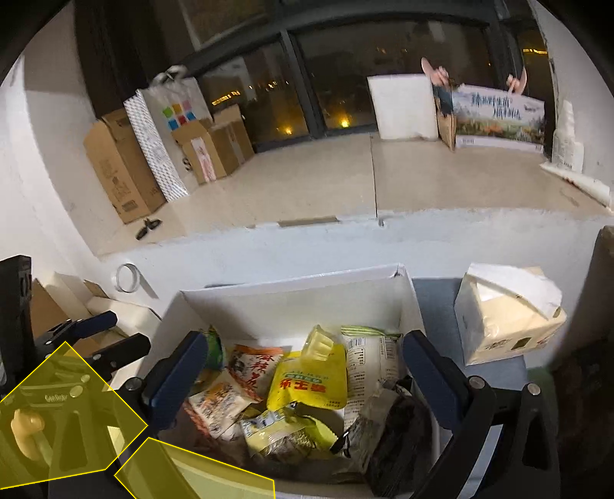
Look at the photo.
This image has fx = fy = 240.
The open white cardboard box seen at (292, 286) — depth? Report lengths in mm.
~252mm

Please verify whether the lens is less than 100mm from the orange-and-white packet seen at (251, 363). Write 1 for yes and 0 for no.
0

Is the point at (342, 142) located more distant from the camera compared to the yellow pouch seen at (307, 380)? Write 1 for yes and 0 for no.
1

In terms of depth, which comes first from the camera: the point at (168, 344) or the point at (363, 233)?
the point at (168, 344)

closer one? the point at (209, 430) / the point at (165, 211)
the point at (209, 430)

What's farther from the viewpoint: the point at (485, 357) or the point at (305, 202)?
the point at (305, 202)

